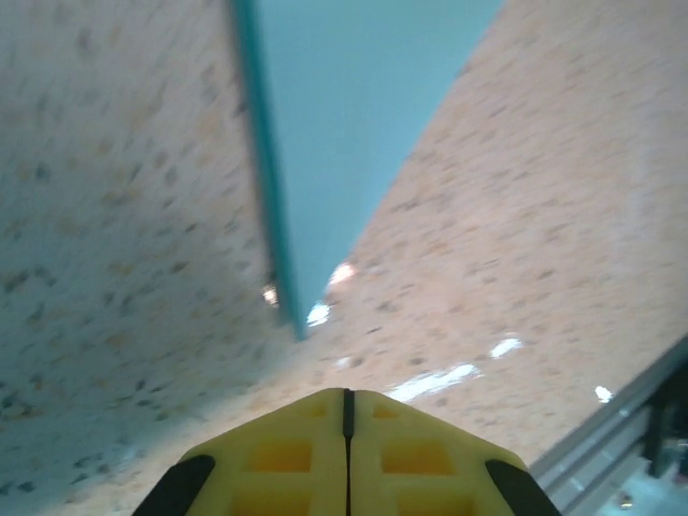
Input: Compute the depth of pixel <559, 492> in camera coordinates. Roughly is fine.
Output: 22 cm
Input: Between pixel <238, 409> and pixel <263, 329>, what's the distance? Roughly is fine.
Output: 2 cm
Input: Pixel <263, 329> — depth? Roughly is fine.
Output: 10 cm
